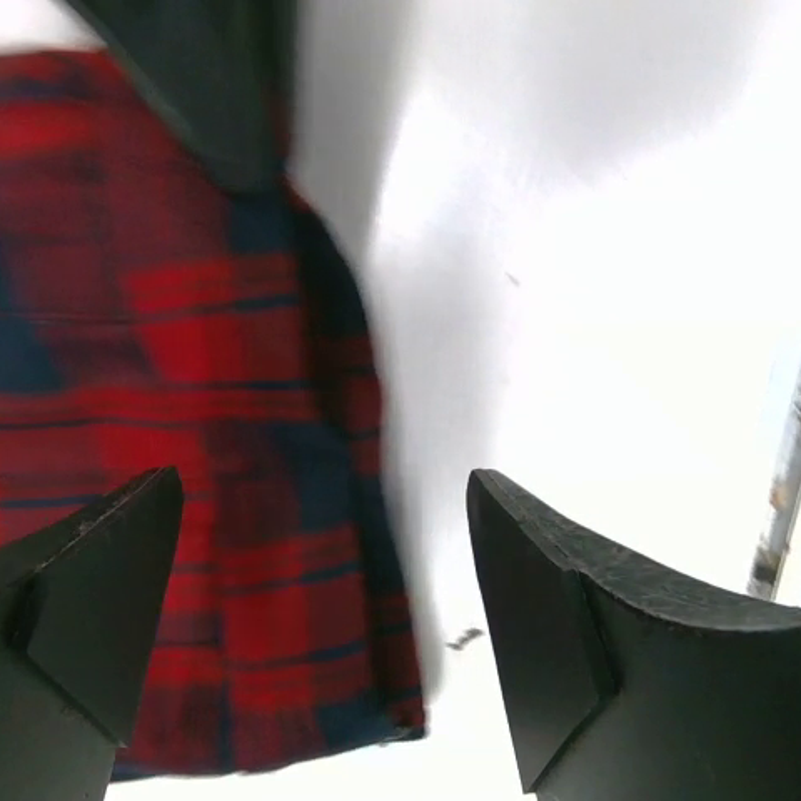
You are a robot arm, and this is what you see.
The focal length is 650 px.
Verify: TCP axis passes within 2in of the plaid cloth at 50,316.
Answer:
No
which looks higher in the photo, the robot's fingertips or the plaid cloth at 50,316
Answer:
The plaid cloth at 50,316.
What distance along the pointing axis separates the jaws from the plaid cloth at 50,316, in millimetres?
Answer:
55mm forward.
